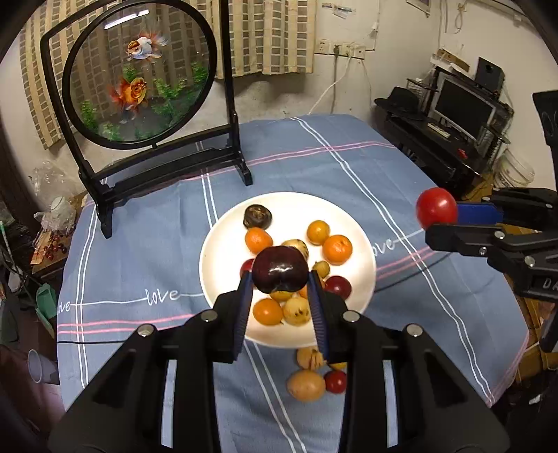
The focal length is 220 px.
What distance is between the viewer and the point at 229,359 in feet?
0.21

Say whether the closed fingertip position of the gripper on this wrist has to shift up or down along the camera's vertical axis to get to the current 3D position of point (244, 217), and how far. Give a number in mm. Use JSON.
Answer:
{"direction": "up", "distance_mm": 40}

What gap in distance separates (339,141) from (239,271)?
424 mm

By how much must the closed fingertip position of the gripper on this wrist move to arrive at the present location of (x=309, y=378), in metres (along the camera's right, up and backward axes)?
(0.036, -0.149, -0.068)

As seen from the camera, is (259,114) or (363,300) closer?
(363,300)

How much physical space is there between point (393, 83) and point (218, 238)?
4.873ft

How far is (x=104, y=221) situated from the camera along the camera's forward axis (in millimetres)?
344

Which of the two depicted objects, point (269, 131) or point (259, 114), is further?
point (259, 114)

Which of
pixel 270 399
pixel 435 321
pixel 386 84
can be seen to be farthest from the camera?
pixel 386 84

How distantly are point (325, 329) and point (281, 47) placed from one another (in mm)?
974

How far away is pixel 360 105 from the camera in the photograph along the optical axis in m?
1.16

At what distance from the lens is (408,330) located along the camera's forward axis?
0.06 meters

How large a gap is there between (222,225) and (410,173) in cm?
46.7

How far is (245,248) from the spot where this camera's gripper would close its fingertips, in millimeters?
211

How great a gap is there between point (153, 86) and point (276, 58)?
2.131 ft

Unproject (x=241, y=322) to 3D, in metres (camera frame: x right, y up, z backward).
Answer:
(-0.016, -0.044, -0.085)

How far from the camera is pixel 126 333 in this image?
0.23 meters

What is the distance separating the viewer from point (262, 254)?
0.398ft

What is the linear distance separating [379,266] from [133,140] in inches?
19.90

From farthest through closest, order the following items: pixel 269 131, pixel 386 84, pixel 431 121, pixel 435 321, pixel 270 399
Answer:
pixel 386 84 > pixel 431 121 > pixel 269 131 > pixel 435 321 > pixel 270 399

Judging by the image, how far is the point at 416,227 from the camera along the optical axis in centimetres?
36.0

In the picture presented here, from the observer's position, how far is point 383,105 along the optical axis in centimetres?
101.7

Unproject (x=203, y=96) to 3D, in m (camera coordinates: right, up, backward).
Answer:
(-0.141, 0.235, -0.335)

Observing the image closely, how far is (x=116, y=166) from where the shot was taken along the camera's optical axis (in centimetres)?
33.6

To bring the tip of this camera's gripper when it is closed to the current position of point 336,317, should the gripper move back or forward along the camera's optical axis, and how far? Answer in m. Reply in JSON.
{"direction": "back", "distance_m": 0.051}

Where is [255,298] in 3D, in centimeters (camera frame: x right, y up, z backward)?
(-3.3, -10.9, -28.6)
